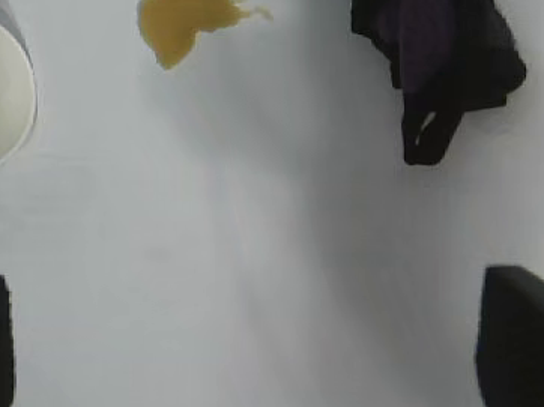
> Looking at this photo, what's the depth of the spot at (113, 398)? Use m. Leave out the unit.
0.418
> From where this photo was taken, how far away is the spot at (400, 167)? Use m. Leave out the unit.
0.306
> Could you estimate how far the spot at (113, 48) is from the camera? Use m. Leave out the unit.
0.377
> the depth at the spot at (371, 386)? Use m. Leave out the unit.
0.330
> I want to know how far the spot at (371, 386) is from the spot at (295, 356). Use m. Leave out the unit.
0.037
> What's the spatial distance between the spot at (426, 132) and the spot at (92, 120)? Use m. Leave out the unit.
0.195
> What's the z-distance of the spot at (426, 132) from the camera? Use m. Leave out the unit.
0.265
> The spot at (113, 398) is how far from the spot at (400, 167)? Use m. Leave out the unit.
0.211
